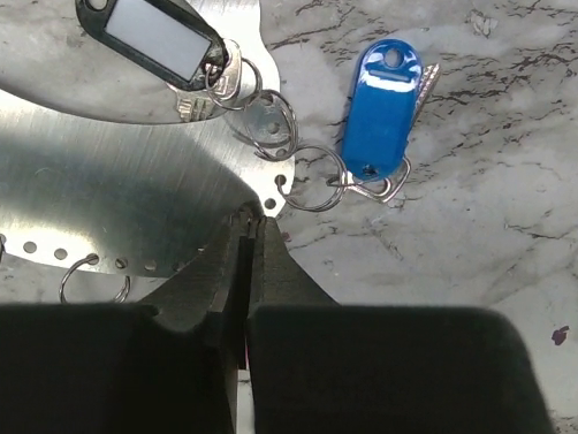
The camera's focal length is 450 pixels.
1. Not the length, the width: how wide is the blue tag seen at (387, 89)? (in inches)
0.9 inches
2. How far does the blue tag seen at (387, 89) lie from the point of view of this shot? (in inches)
6.0 inches
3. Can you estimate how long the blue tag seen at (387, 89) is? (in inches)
1.9 inches
